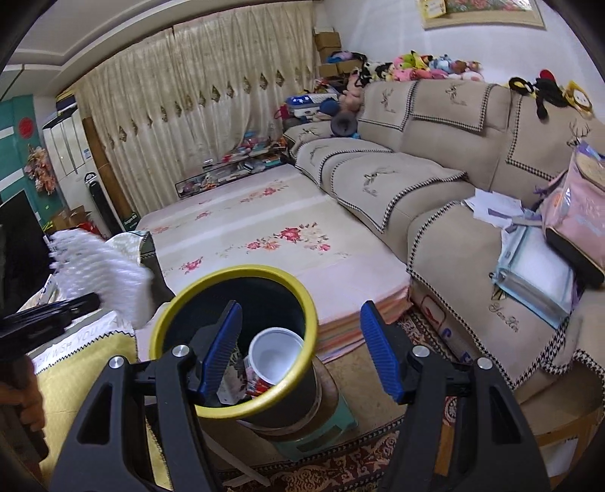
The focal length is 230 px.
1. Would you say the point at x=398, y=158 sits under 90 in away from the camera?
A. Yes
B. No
A
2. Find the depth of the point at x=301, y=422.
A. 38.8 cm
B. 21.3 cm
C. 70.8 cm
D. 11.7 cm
A
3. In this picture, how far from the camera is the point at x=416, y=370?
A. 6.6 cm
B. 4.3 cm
A
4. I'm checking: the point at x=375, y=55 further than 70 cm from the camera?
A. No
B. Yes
B
